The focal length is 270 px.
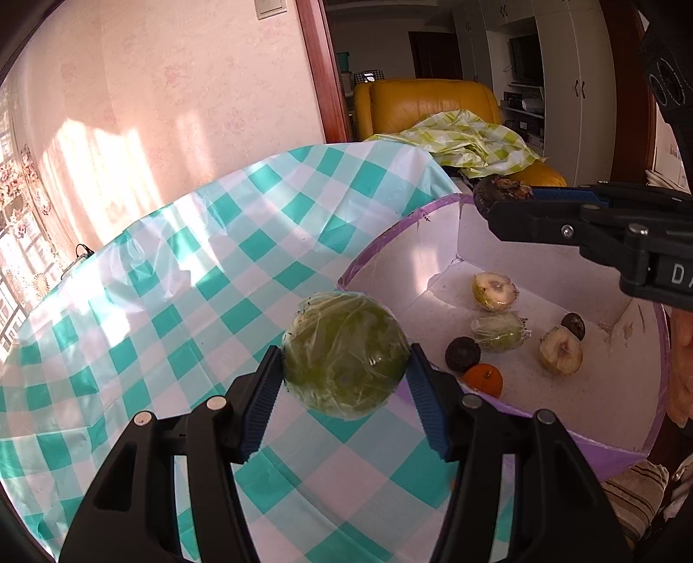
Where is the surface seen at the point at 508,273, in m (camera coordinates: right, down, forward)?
(0.240, -0.016, 0.340)

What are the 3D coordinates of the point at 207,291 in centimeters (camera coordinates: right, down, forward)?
(-24.9, 1.2, 43.8)

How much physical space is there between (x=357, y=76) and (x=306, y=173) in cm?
368.5

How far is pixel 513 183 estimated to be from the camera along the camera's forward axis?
0.326ft

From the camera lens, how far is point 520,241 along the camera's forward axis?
96 millimetres

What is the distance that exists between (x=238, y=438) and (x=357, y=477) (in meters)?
0.194

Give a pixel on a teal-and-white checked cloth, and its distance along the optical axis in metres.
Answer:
(208, 286), 0.444 metres

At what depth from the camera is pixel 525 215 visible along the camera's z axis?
0.088 m

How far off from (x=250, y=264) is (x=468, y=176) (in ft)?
2.994

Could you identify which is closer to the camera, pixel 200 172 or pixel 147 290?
pixel 147 290

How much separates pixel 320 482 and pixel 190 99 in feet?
3.255

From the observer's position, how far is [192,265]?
1.503ft

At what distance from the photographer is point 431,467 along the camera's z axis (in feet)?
0.637

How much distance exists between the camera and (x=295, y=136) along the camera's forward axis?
0.702m

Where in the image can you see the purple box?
(615,451)

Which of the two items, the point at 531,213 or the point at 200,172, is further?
the point at 200,172

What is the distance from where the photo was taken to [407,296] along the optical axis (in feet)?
1.122

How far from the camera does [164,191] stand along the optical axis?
2.656 feet

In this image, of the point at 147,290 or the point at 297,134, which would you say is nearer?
the point at 147,290

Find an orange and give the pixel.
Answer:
(484,380)
